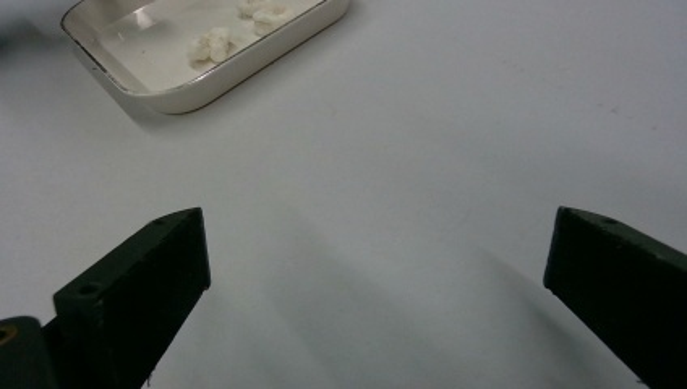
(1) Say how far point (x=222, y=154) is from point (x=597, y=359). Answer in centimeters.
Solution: My estimate is 15.0 centimeters.
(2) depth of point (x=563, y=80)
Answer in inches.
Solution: About 6.1 inches.
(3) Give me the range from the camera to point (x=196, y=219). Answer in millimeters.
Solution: 86 millimeters or so.
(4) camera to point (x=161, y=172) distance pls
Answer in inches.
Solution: Maybe 6.1 inches.
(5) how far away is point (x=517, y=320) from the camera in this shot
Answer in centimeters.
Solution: That's 10.1 centimeters.
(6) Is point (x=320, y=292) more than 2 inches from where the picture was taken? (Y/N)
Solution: Y.
